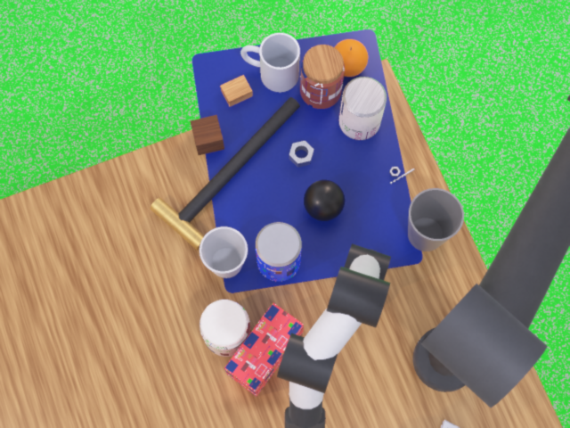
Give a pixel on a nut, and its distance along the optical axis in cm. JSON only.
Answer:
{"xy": [304, 147], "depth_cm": 161.6}

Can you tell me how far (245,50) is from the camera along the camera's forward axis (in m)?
1.61

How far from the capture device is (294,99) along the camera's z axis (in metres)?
1.63

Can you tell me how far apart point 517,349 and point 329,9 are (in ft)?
5.71

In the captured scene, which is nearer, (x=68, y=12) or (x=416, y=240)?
(x=416, y=240)

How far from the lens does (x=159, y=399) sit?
1.50 m

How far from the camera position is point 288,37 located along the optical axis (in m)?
1.59

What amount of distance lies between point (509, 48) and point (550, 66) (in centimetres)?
11.5

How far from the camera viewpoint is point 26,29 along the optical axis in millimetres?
2413

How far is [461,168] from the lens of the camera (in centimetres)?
230.0

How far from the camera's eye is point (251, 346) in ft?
4.74

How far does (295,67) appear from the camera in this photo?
1.60 metres

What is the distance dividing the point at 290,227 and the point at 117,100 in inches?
40.71

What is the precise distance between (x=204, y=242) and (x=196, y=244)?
55 mm

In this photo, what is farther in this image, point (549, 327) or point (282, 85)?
point (549, 327)

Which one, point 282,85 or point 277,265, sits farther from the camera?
point 282,85

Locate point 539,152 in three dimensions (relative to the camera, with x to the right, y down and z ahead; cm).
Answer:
(64.1, -15.4, 231.4)

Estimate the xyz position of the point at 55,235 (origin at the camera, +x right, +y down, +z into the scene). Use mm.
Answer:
(-395, 38, 1583)
